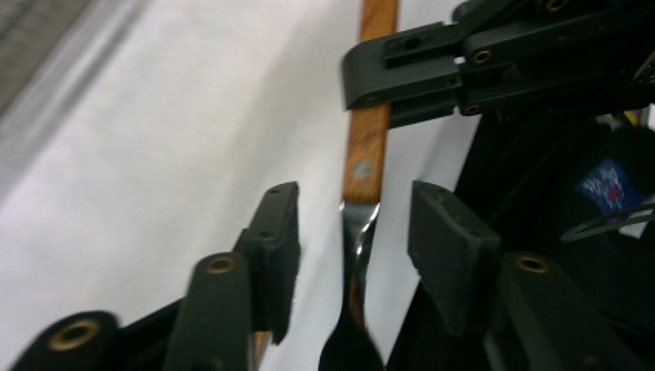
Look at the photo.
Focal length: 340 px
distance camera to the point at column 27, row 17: 0.161 meters.
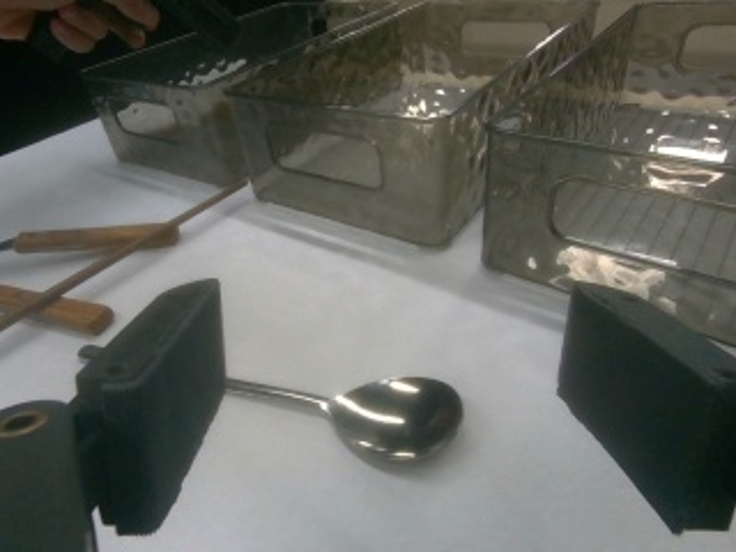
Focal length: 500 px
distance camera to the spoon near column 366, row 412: 0.183 meters.
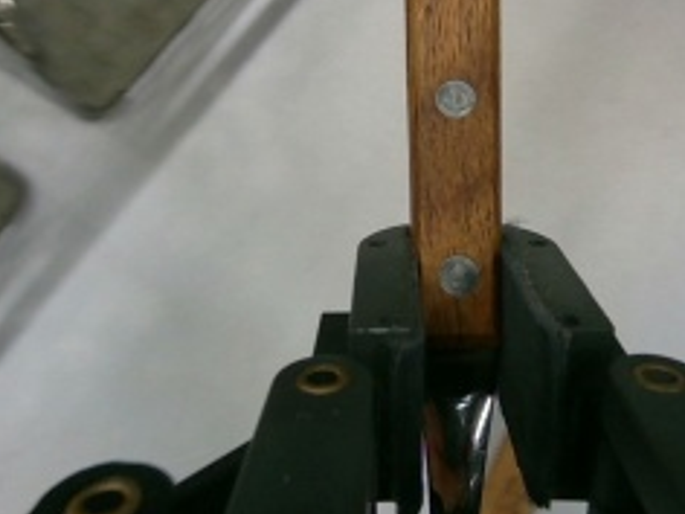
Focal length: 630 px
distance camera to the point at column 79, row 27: 0.176 meters.
